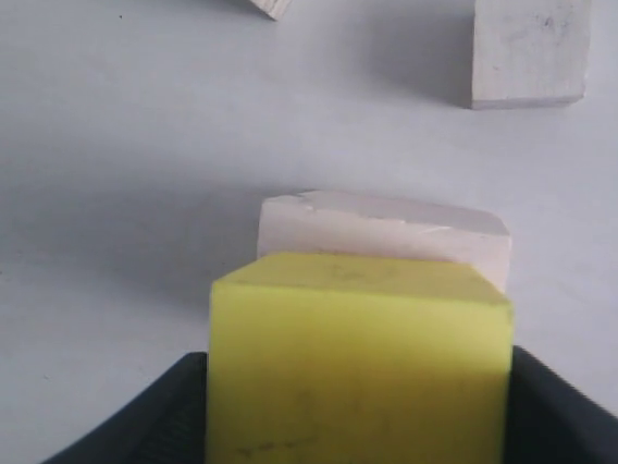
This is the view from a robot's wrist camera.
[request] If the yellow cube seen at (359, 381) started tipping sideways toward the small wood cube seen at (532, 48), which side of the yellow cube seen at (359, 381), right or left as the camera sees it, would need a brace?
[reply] Right
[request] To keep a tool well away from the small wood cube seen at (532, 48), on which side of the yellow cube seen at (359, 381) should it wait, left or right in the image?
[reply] Left
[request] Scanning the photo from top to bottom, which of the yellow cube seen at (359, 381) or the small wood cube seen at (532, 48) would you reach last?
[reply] The yellow cube
